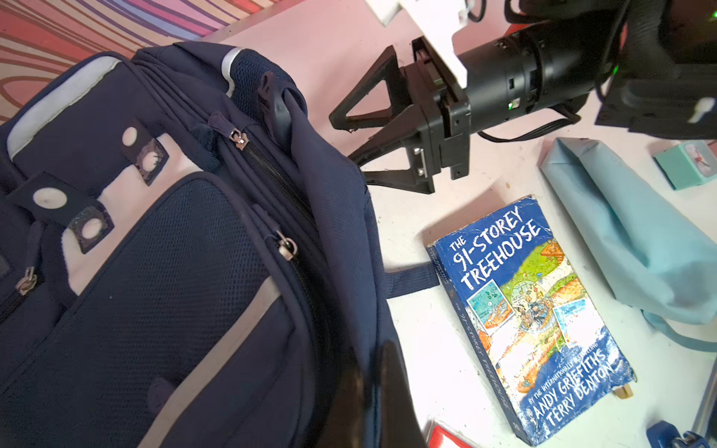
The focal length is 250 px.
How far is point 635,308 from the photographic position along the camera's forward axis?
1.017ft

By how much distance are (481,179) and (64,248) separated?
405mm

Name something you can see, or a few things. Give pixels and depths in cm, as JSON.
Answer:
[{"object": "bag", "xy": [174, 271], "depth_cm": 14.4}]

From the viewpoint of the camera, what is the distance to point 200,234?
0.142m

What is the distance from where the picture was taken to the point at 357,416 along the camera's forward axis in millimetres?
63

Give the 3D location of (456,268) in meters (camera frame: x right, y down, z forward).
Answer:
(0.101, 0.047, 0.263)

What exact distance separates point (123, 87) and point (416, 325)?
1.106 feet

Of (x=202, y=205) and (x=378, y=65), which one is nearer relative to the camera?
(x=202, y=205)

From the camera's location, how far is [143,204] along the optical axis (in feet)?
0.578

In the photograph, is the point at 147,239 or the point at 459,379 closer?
the point at 147,239

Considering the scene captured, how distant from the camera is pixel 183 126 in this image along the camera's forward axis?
0.604 ft

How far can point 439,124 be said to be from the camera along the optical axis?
0.522ft

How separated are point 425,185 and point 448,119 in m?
0.053

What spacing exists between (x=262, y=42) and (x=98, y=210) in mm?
275

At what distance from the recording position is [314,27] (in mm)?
361

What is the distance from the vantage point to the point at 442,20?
14.0cm

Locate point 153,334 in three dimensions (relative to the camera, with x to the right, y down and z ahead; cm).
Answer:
(-11.6, 6.0, 14.0)

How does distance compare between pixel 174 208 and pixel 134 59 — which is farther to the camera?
pixel 134 59
